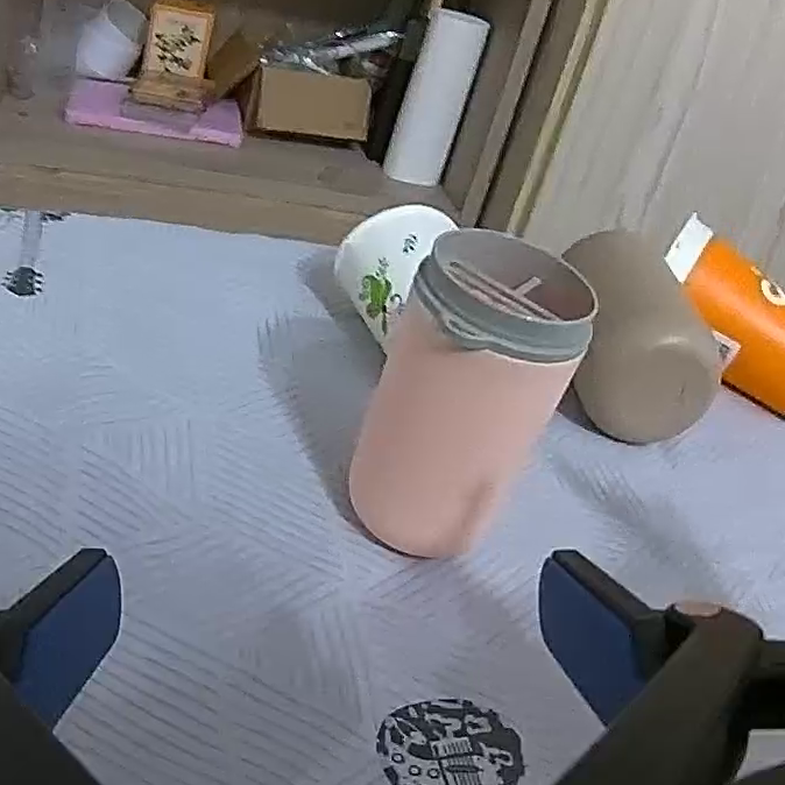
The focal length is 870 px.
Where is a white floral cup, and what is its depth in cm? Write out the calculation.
Pixel: (384, 271)
Opposite edges: (352, 307), (416, 204)
Span in the image = sqrt((416 - 352)^2 + (307 - 204)^2) = 121 px
Physical span ≈ 6.2 cm
Depth = focal length * physical span / span in the image = 870 * 6.2 / 121 = 44.6 cm
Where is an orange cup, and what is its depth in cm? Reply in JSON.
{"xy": [757, 331], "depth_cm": 48.1}
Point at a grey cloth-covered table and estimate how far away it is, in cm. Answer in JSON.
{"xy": [32, 436], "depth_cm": 32.8}
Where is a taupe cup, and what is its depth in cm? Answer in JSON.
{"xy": [641, 353], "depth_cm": 39.9}
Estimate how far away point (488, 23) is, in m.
0.793
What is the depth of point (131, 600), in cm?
27.7
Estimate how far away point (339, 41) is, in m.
0.931
